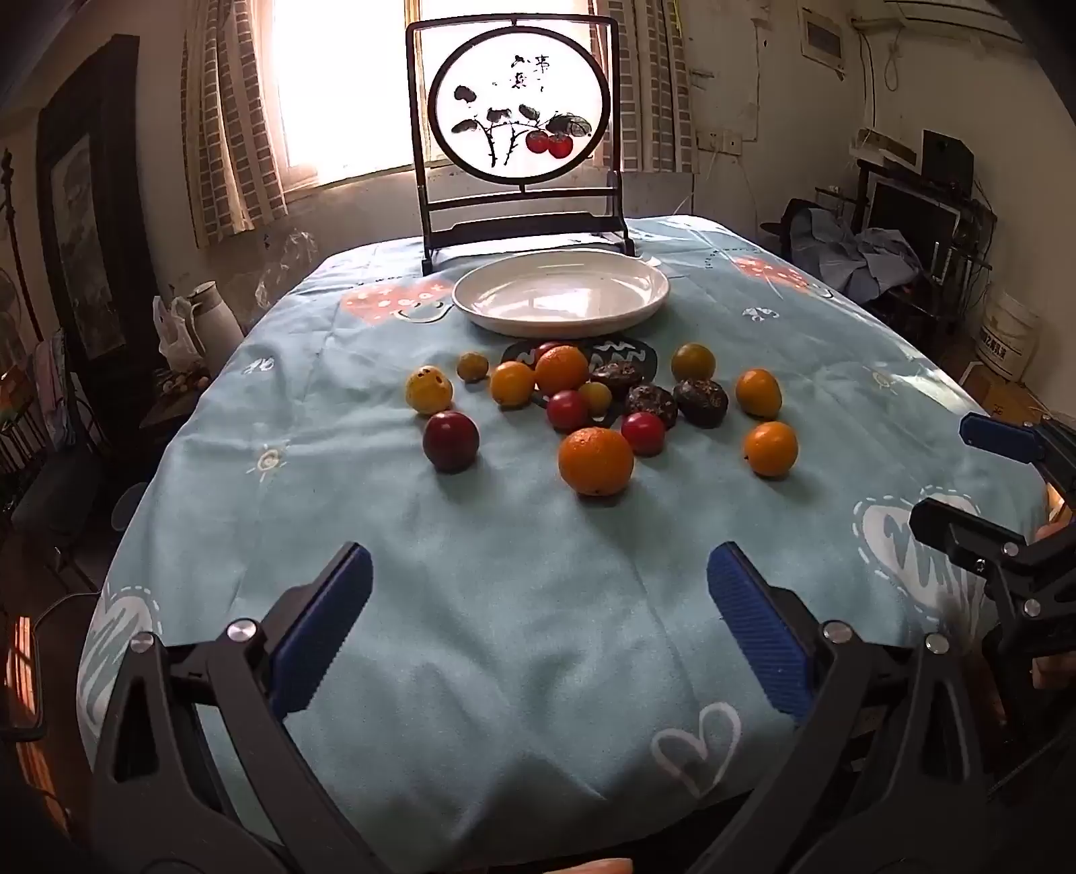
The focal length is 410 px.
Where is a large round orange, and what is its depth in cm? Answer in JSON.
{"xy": [596, 459], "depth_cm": 23.6}
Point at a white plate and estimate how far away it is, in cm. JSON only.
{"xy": [558, 292], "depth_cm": 50.4}
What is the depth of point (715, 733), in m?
0.128
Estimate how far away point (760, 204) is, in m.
1.255
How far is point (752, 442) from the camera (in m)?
0.255
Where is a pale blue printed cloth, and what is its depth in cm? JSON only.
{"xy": [539, 684], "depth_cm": 15.8}
